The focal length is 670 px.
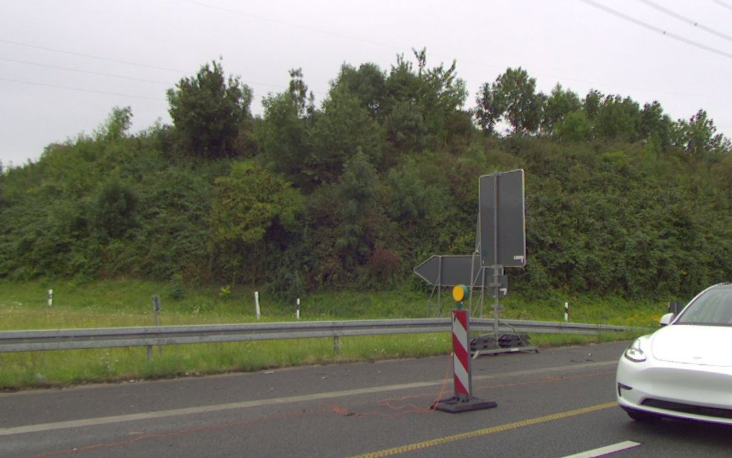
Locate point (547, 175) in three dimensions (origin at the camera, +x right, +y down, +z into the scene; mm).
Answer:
(12054, -3356, 45619)

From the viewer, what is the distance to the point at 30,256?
36616mm

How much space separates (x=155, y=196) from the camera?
40.0 meters

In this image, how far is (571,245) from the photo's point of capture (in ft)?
122

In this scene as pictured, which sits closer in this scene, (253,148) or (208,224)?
(208,224)

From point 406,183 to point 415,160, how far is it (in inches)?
49.8

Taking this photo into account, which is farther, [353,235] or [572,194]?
[572,194]

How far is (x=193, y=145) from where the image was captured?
47094mm

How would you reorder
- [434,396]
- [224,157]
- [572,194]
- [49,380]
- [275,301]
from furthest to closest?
[224,157] → [572,194] → [275,301] → [49,380] → [434,396]

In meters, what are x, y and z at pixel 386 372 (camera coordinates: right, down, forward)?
(0.34, 2.32, 11.10)

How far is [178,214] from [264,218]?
8304 millimetres

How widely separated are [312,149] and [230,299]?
35.8ft

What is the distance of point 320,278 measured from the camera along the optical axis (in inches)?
1339

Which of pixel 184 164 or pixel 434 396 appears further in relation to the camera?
pixel 184 164

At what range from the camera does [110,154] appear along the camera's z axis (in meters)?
45.8

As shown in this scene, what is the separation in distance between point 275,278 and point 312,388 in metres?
25.0

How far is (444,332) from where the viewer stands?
1939 centimetres

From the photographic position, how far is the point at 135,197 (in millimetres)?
37305

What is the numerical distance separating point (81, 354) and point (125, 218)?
27.6 m

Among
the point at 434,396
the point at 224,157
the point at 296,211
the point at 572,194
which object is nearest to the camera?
the point at 434,396

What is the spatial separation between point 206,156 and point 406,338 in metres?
34.0

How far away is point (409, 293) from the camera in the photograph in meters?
33.6

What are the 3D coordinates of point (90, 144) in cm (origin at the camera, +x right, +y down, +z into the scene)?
(-2045, -599, 4927)
